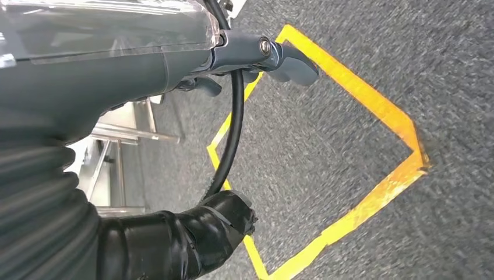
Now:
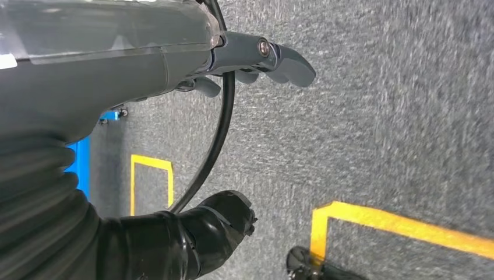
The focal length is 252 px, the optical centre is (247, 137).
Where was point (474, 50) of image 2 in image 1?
out of view
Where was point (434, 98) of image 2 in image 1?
out of view
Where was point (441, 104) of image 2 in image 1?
out of view
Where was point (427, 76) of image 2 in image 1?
out of view
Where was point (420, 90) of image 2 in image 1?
out of view
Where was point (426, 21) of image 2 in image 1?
out of view
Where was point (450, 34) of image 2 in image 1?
out of view
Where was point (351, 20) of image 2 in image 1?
out of view
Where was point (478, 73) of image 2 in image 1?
out of view
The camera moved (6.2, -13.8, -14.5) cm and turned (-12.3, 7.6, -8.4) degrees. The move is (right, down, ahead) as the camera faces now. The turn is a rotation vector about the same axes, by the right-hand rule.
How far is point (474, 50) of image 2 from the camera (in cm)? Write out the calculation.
In image 1: out of view, so can't triangulate
Estimated depth: about 16.9 cm
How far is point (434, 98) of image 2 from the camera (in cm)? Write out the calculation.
In image 1: out of view, so can't triangulate
Estimated depth: about 18.2 cm
